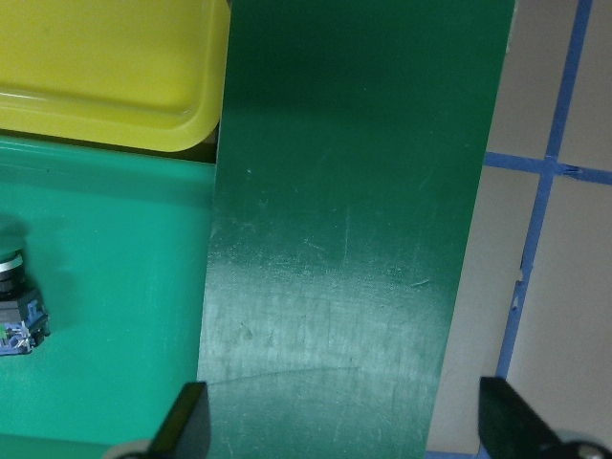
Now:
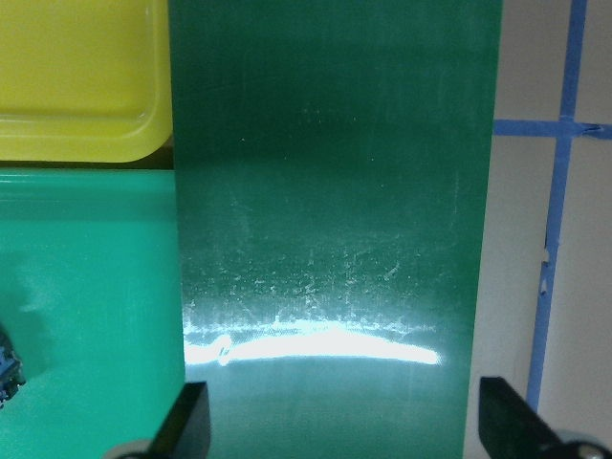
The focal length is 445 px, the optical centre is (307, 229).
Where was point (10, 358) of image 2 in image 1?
[40, 311]
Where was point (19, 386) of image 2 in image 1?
[44, 337]
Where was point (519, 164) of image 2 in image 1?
[505, 194]
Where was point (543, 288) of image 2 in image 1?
[515, 304]
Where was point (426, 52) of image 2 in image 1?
[435, 92]
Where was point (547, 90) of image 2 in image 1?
[536, 132]
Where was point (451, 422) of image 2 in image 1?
[421, 405]
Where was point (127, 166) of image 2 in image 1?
[170, 156]
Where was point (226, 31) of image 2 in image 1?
[273, 55]
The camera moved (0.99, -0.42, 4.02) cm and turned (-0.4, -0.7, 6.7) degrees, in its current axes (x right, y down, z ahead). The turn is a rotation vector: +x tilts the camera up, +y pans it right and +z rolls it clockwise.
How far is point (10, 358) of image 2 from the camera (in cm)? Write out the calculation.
Same point in image 1: (40, 311)
Lens distortion: small
Without the rotation = (40, 311) rotated by (0.4, 0.7, -6.7) degrees = (59, 337)
Shift in x = 59 - 10 = 49 px
Pixels from centre = 59 - 307 = -248 px
Depth = (focal length × move right - pixels from centre × move ahead) / shift = (445 × 0.99 - (-248) × 4.02) / 49 = (440.55 - (-996.96)) / 49 = 1437.51 / 49 = 29.3 cm
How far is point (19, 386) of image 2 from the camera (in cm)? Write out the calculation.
Same point in image 1: (44, 337)
Lens distortion: small
Without the rotation = (44, 337) rotated by (0.4, 0.7, -6.7) degrees = (66, 362)
Shift in x = 66 - 19 = 47 px
Pixels from centre = 66 - 307 = -241 px
Depth = (focal length × move right - pixels from centre × move ahead) / shift = (445 × 0.99 - (-241) × 4.02) / 47 = (440.55 - (-968.82)) / 47 = 1409.37 / 47 = 30.0 cm
